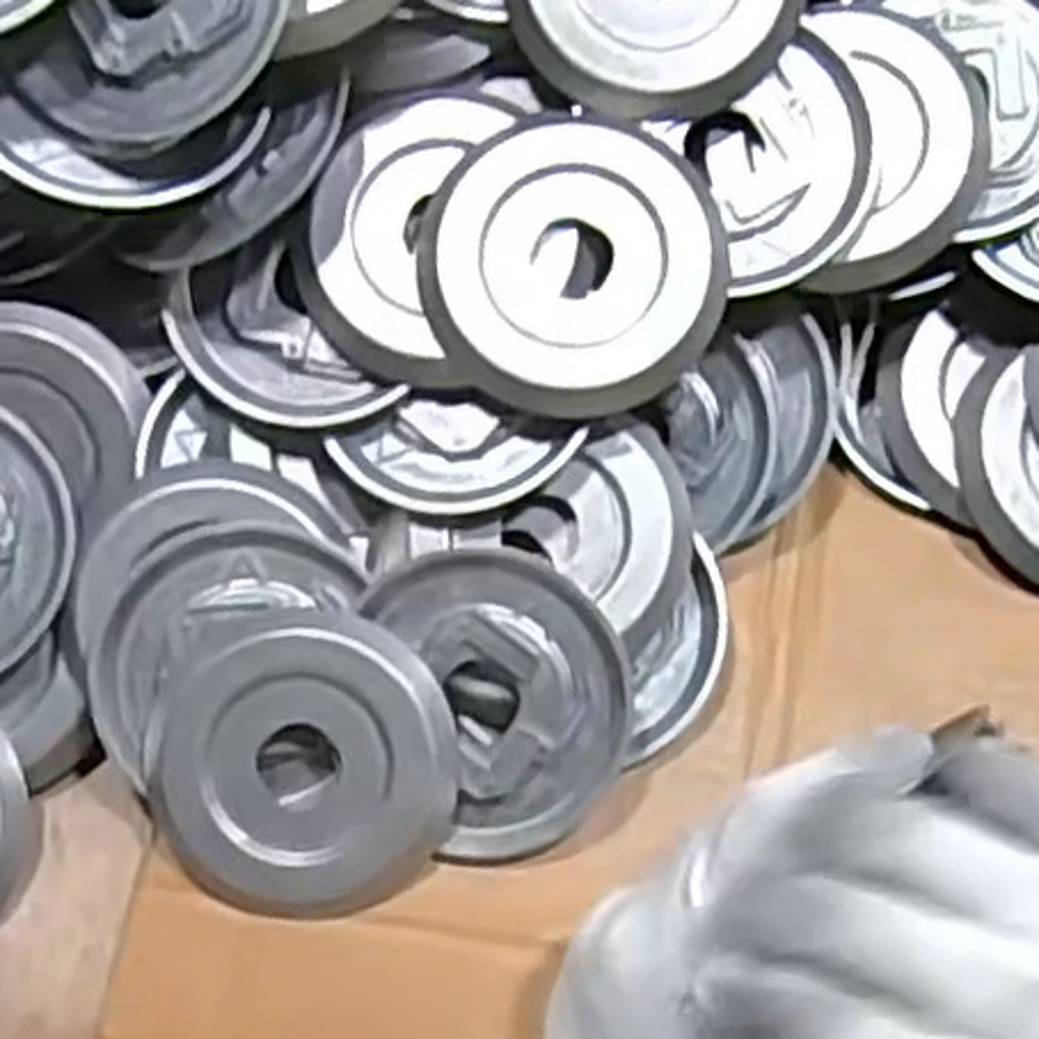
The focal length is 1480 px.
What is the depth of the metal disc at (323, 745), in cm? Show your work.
Endpoints: (147, 761), (461, 761)
Physical span ≈ 8.6 cm
Span in pixels = 461 − 147 = 314 px
Depth = focal length × physical span / span in pixels = 1480 × 8.6 / 314 = 40.5 cm
